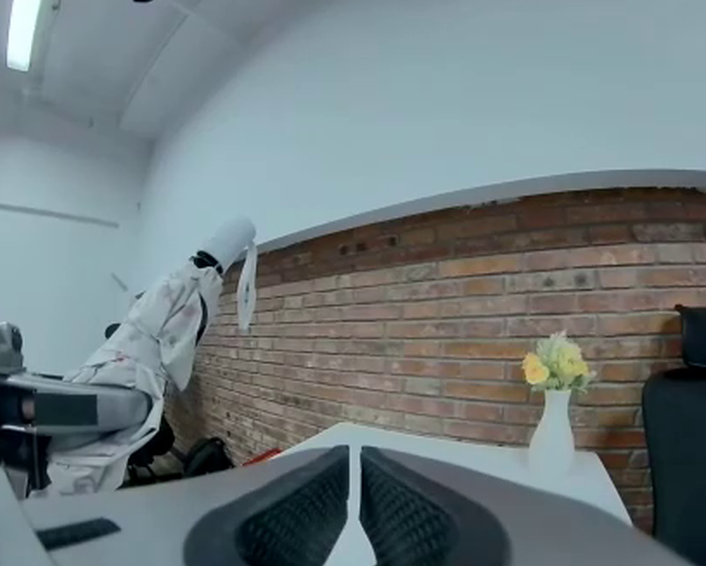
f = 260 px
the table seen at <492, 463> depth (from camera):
0.515 m
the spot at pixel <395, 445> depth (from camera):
0.669 m
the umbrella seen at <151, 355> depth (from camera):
0.157 m
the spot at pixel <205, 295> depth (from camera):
0.198 m
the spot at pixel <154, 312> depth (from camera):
0.167 m
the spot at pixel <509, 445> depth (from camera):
0.577 m
